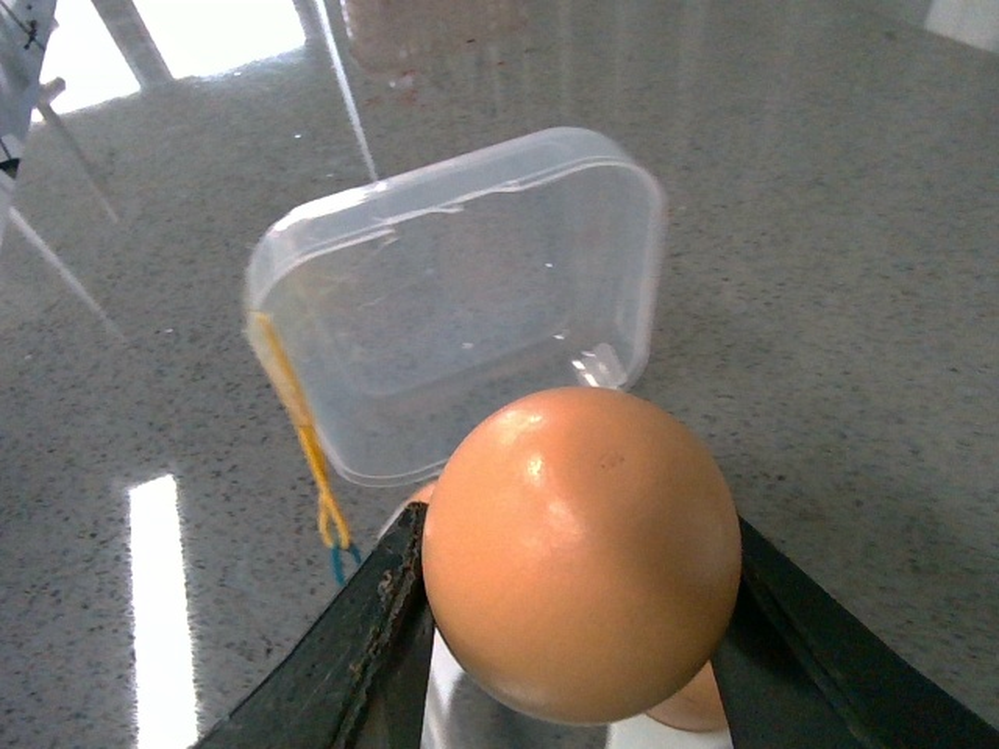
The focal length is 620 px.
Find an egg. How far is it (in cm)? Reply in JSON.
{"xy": [584, 550], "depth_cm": 6.8}
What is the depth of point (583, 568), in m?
0.068
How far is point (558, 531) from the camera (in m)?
0.069
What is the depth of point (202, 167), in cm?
44.5
